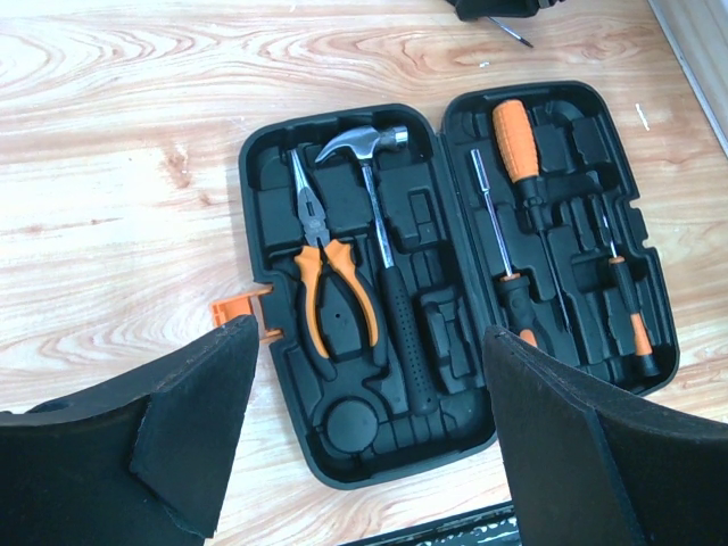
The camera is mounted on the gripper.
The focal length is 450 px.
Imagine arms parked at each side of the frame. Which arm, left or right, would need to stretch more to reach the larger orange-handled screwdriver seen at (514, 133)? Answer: Left.
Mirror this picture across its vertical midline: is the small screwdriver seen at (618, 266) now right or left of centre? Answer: Left.
